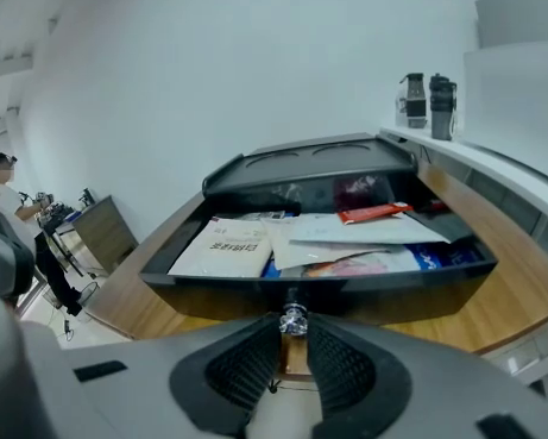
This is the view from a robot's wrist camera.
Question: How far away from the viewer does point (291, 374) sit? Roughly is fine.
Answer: ~4 in

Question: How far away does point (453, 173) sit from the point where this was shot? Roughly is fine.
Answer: ~25 in

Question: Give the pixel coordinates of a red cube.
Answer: red cube not visible

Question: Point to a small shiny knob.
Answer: (294, 319)

